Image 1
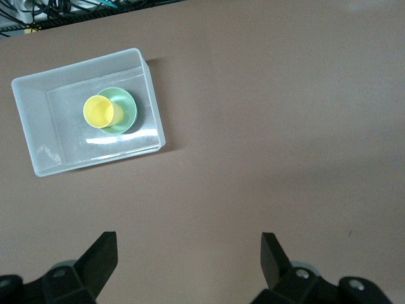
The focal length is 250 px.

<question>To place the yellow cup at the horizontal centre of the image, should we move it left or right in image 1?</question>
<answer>Right</answer>
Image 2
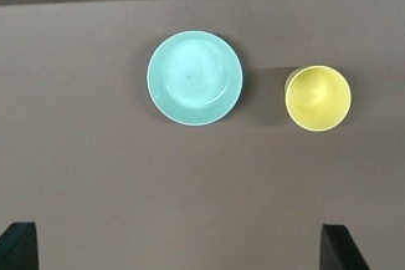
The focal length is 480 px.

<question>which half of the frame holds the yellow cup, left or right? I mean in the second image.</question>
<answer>Right</answer>
